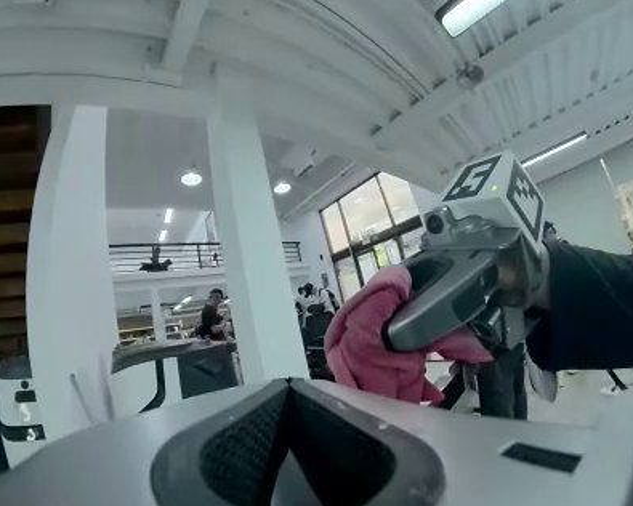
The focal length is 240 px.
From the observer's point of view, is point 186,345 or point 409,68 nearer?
point 186,345

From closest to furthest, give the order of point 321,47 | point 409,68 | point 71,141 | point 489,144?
point 71,141 → point 321,47 → point 409,68 → point 489,144

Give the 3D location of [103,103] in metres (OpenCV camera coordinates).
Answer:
(-1.135, -0.850, 0.911)

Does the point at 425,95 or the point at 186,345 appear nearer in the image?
the point at 186,345

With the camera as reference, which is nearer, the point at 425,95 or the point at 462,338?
the point at 462,338

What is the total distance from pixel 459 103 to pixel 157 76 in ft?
7.268

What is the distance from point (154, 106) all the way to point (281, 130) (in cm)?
87.4

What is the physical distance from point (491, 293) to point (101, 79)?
1624 millimetres

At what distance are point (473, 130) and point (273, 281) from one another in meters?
3.076

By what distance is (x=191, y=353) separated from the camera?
43.66 inches

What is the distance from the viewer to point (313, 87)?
5.405 feet

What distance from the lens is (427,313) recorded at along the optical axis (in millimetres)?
147

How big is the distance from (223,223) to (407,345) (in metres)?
1.144

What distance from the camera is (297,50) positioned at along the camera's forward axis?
1307mm

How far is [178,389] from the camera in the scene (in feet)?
3.321

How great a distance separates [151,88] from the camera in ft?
3.233

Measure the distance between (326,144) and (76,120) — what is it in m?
1.789

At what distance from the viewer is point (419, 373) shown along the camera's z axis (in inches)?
6.44

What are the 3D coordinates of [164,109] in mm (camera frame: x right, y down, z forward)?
(-868, -861, 1143)

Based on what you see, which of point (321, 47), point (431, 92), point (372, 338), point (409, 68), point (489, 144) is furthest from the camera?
point (489, 144)

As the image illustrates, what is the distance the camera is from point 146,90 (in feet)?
3.216

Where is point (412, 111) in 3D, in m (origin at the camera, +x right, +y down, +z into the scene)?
(0.902, -1.292, 2.018)

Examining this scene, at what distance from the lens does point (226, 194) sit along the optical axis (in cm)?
109.3
